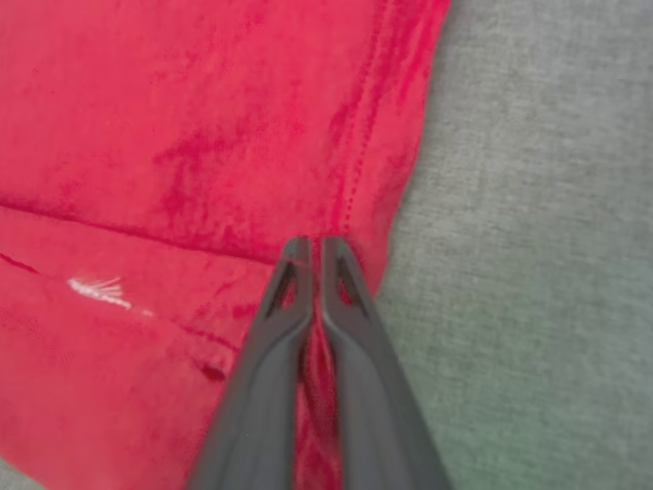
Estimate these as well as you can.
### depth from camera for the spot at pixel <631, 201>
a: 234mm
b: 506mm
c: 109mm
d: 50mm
c

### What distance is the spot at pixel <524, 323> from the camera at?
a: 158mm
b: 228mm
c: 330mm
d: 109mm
d

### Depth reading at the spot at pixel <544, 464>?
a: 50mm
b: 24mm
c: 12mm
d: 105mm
d

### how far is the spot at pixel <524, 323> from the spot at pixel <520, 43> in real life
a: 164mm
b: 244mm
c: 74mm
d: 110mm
c

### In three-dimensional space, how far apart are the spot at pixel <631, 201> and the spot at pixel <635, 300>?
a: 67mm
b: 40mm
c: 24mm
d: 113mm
c

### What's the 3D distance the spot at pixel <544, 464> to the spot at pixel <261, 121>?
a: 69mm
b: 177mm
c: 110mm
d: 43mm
c

